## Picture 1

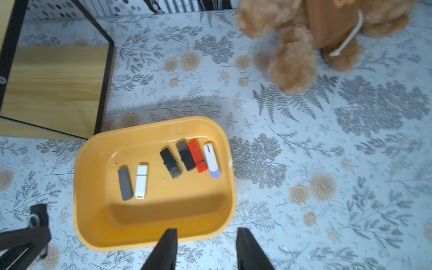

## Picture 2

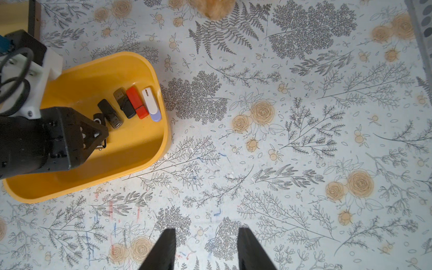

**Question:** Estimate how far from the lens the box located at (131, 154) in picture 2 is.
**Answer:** 29.6 centimetres from the camera.

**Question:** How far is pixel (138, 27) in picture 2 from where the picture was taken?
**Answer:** Around 33.1 centimetres.

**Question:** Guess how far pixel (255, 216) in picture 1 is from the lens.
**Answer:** 30.2 centimetres, roughly.

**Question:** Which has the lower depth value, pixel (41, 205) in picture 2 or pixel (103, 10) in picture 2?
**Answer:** Pixel (41, 205) in picture 2 is in front.

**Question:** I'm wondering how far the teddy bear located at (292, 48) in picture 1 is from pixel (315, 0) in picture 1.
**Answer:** Just about 8.4 centimetres.

